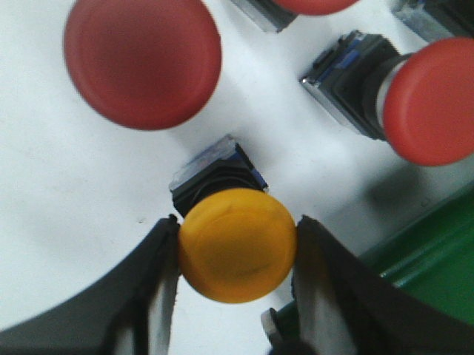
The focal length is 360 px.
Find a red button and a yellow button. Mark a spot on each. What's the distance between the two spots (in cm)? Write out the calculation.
Red button: pixel (144, 57), depth ≈ 8.8 cm
Yellow button: pixel (238, 236), depth ≈ 11.2 cm
Difference in the image plane ≈ 5.3 cm
Depth difference = 11.2 - 8.8 = 2.4 cm
Total distance = sqrt(difference in the image plane^2 + depth difference^2) = sqrt(5.3^2 + 2.4^2) = 5.8 cm
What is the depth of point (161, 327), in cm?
9.7
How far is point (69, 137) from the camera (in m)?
0.165
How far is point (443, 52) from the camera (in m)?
0.101
